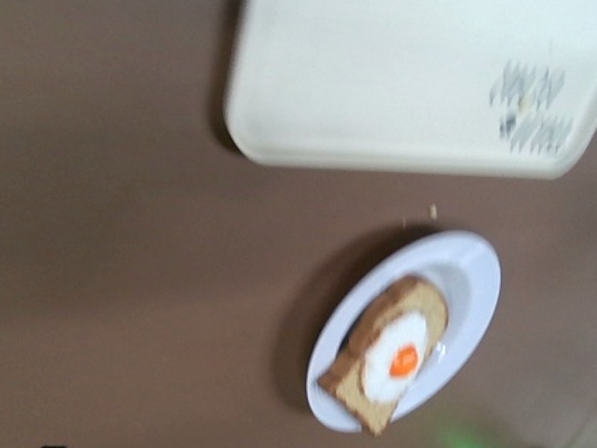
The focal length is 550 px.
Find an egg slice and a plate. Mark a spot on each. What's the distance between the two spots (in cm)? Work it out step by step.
Egg slice: at (393, 359), depth ~ 48.4 cm
Plate: at (458, 261), depth ~ 48.7 cm
Gap in the image plane ~ 10.4 cm
Depth gap = 48.7 - 48.4 = 0.3 cm
Distance = sqrt(gap in the image plane**2 + depth gap**2) = sqrt(10.4**2 + 0.3**2) = 10.4 cm
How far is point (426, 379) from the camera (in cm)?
56.7
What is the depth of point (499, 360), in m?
0.693
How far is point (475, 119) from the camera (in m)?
0.438
